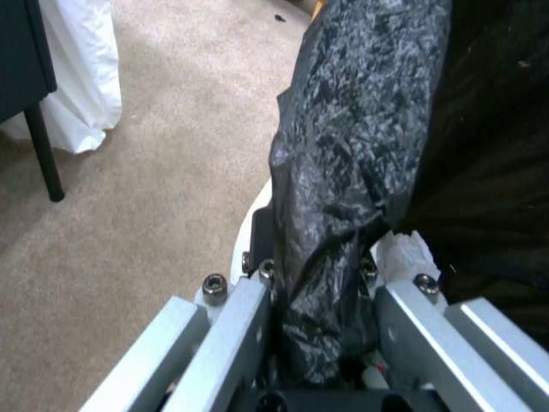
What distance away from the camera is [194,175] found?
0.711 m

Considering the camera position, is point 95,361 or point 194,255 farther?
point 194,255

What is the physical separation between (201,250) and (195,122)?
340mm

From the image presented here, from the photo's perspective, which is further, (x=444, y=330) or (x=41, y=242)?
(x=41, y=242)

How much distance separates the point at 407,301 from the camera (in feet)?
0.273

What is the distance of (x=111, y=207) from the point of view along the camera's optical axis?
0.595m

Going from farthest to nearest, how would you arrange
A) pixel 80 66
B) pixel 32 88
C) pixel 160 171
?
pixel 160 171 → pixel 80 66 → pixel 32 88

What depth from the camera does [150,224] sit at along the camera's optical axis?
0.601 metres

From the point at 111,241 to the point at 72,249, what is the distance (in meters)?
0.064

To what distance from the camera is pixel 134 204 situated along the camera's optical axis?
0.615 meters

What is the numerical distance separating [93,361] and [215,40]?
0.961m

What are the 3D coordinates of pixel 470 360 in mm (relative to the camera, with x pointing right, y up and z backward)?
(46, -27, -66)

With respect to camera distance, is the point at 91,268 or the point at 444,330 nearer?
the point at 444,330

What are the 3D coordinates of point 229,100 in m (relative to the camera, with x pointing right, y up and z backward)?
(-0.148, 0.259, -0.926)

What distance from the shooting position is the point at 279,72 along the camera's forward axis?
44.55 inches

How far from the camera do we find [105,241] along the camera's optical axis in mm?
551

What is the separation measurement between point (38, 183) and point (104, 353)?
32.1cm

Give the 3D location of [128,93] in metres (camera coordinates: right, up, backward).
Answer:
(-0.416, 0.239, -0.800)

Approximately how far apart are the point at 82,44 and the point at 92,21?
0.126ft

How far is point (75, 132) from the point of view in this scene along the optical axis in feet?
1.895

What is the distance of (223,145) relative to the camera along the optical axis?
0.802 meters

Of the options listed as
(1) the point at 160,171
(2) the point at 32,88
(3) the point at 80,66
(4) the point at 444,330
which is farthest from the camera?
(1) the point at 160,171

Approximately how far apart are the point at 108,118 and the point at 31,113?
0.576 feet
